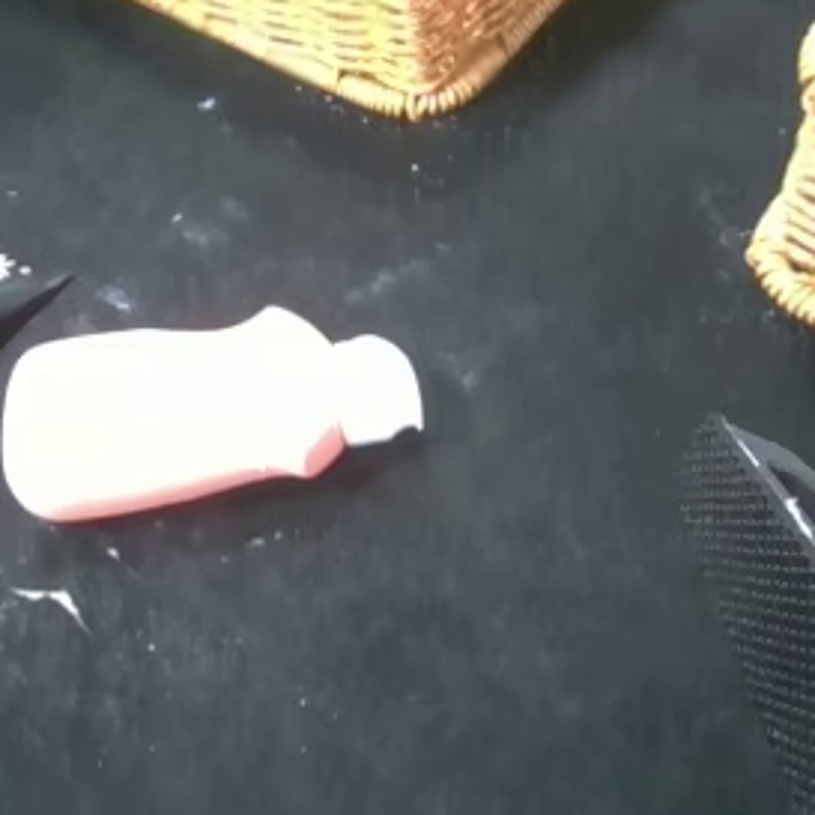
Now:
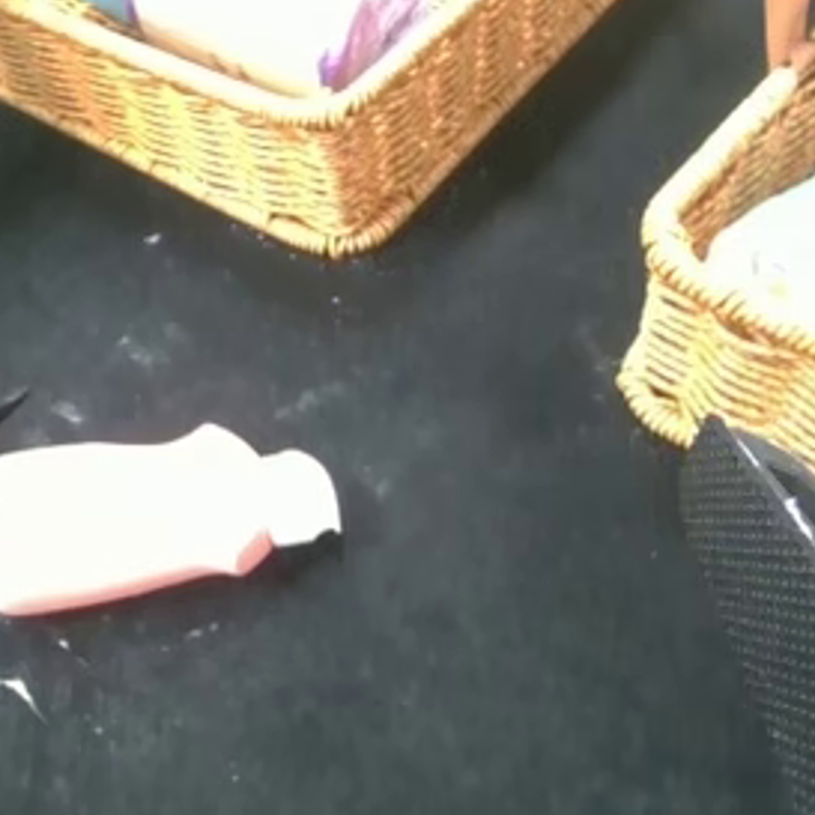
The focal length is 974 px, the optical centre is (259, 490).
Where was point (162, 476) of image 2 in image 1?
[220, 367]
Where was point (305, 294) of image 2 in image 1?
[381, 162]
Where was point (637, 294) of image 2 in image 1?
[779, 148]
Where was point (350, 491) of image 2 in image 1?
[434, 382]
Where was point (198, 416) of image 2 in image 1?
[260, 299]
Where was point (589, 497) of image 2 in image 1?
[712, 389]
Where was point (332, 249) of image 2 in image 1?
[411, 109]
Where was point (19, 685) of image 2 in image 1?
[65, 597]
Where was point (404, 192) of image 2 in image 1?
[494, 41]
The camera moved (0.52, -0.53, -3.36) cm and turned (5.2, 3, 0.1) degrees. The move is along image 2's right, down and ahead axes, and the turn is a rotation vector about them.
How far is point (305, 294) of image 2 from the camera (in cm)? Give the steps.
Match in image 1: (381, 162)
Lens distortion: small
Corrected for the turn = (381, 162) rotated by (-5.2, -3, -0.1) degrees = (327, 259)
Disparity in y = 259 − 294 = -35 px
Pixels from centre = 259 − 490 = -231 px
Depth = (focal length × move down − pixels from centre × move ahead) / disparity = (974 × (-0.53) − (-231) × (-3.36)) / (-35) = (-516.22 − 776.16) / (-35) = -1292.38 / (-35) = 36.9 cm
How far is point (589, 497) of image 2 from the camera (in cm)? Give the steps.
Match in image 1: (712, 389)
Lens distortion: small
Corrected for the turn = (712, 389) rotated by (-5.2, -3, -0.1) degrees = (649, 478)
Disparity in x = 649 − 589 = 60 px
Pixels from centre = 649 − 259 = 390 px
Depth = (focal length × move right − pixels from centre × move ahead) / disparity = (974 × 0.52 − 390 × (-3.36)) / 60 = (506.48 − (-1310.4)) / 60 = 1816.88 / 60 = 30.3 cm
